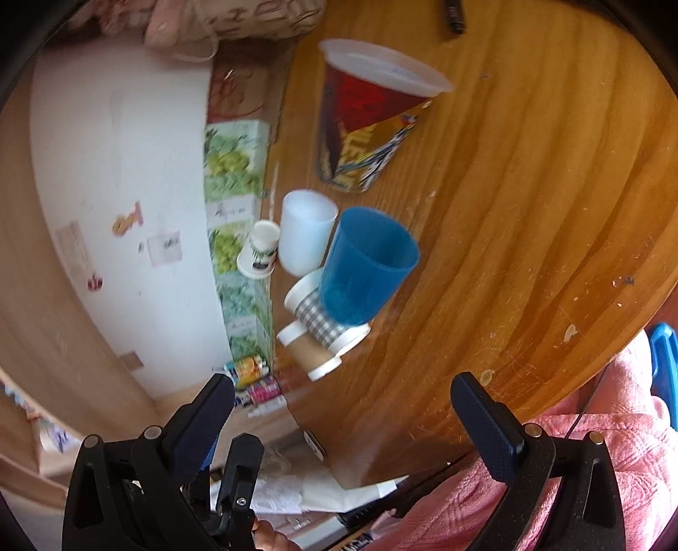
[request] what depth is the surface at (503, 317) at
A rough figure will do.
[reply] ~16 cm
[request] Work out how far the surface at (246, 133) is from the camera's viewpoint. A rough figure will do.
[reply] ~37 cm
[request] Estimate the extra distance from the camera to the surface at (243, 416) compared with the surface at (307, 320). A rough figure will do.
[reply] ~46 cm
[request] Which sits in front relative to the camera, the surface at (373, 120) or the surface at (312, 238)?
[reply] The surface at (373, 120)
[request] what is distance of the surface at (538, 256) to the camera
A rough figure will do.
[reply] ~13 cm
